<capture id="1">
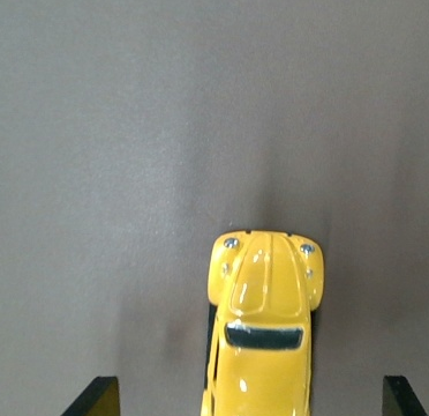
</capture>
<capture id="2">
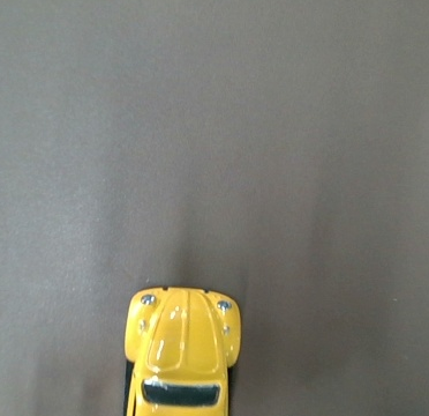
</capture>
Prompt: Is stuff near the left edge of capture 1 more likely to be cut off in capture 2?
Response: yes

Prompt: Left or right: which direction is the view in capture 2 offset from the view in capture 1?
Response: right

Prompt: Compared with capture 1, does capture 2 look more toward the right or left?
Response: right

